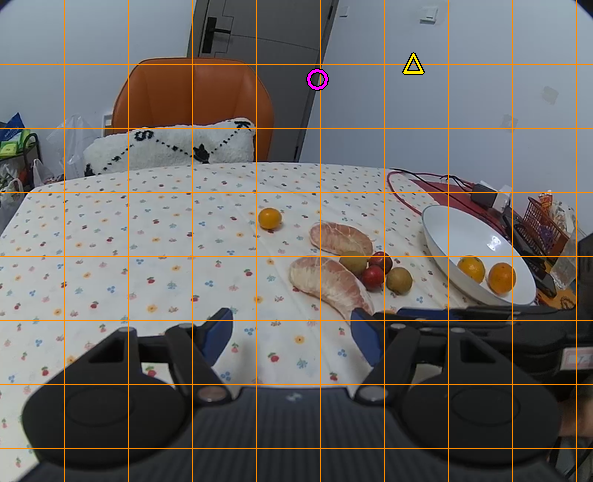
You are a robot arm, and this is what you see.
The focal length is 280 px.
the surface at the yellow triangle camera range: 951 millimeters
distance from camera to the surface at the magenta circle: 1643 millimeters
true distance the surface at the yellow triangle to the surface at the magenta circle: 852 millimeters
